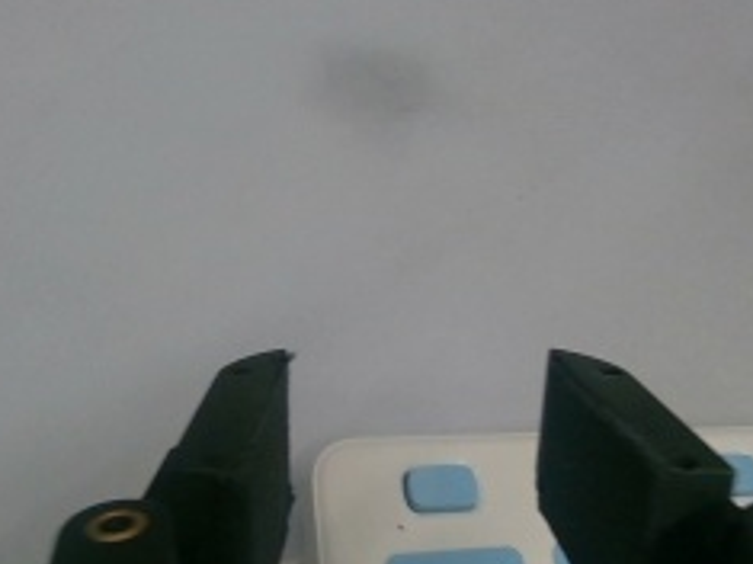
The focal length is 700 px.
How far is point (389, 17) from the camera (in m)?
0.339
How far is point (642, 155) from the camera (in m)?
0.314
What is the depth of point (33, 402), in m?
0.202
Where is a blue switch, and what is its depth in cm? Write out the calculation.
Pixel: (437, 485)
Edges: (405, 488), (479, 488)
Span in pixels = 479 − 405 = 74 px
Physical span ≈ 1.9 cm
Depth = focal length × physical span ÷ span in pixels = 700 × 1.9 ÷ 74 = 18.0 cm
